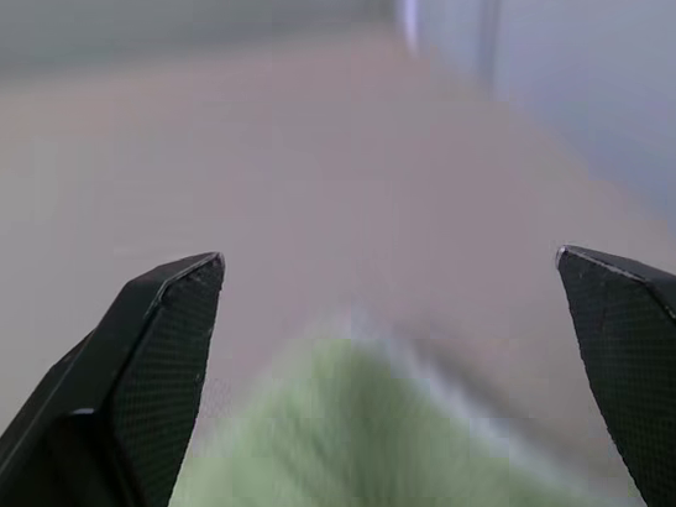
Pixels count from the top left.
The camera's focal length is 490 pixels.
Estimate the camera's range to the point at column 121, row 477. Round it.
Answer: 0.06 m
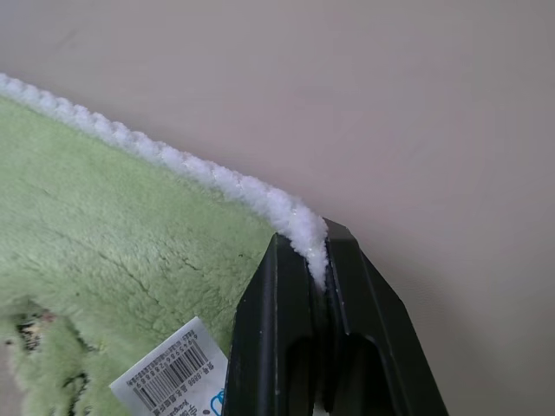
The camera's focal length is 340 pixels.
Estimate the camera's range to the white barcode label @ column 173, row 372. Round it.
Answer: 0.08 m
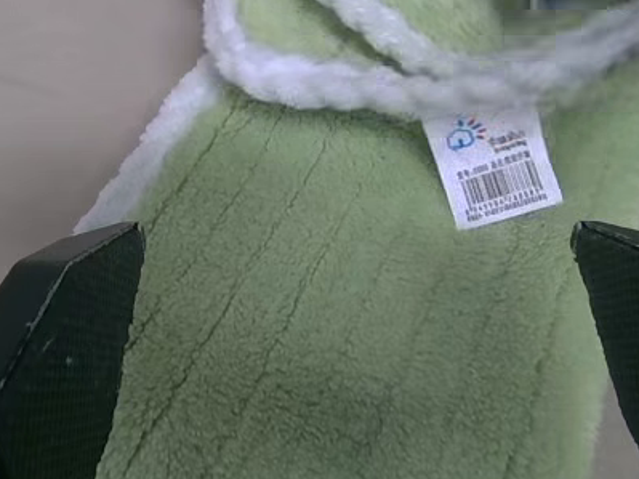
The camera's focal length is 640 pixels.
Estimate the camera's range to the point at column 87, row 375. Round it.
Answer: 0.08 m
